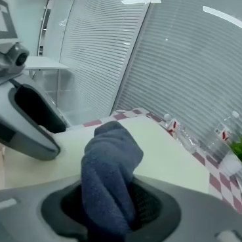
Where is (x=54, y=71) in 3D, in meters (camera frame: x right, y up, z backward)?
(-0.964, 0.752, -1.194)

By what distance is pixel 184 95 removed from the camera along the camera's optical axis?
0.453 meters

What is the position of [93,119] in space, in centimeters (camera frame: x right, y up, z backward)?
(-25.4, 1.3, -89.0)

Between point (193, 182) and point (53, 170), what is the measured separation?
8.56 inches

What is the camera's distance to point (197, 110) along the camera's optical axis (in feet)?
1.415

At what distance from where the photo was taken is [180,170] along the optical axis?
15.5cm

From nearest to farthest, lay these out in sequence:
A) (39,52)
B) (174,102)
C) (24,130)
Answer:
(24,130), (174,102), (39,52)

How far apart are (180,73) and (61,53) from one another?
133.2 centimetres

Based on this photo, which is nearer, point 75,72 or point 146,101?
point 146,101

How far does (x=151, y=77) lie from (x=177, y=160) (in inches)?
19.16

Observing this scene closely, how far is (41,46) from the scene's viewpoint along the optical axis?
1.620 m

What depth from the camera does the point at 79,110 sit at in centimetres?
100.5

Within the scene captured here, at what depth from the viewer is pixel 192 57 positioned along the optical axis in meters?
0.384

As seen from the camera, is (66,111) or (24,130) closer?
(24,130)

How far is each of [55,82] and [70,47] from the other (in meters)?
0.614

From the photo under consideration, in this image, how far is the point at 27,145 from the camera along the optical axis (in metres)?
0.066

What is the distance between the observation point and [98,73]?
73.6 cm
